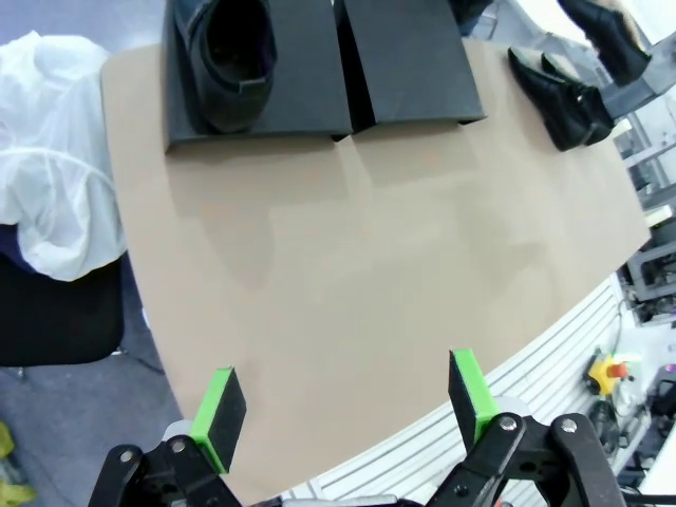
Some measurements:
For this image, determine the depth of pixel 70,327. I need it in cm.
74.3
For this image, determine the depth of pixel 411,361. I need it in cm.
47.2
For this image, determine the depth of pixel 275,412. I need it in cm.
39.6
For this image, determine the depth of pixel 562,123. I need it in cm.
68.0
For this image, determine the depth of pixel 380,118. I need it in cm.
46.8
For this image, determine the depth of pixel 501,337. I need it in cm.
53.6
